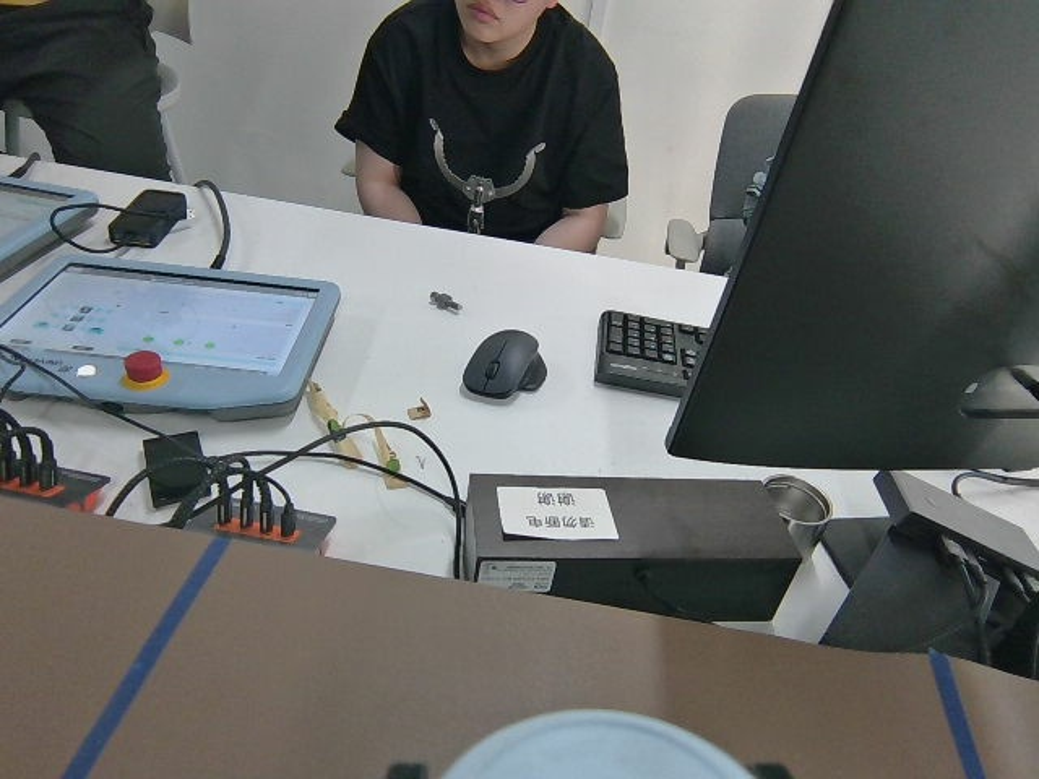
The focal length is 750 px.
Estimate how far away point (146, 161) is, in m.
1.281
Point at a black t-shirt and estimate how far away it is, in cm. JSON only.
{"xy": [546, 112], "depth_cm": 131.3}
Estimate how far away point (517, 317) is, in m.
0.867
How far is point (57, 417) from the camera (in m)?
0.627
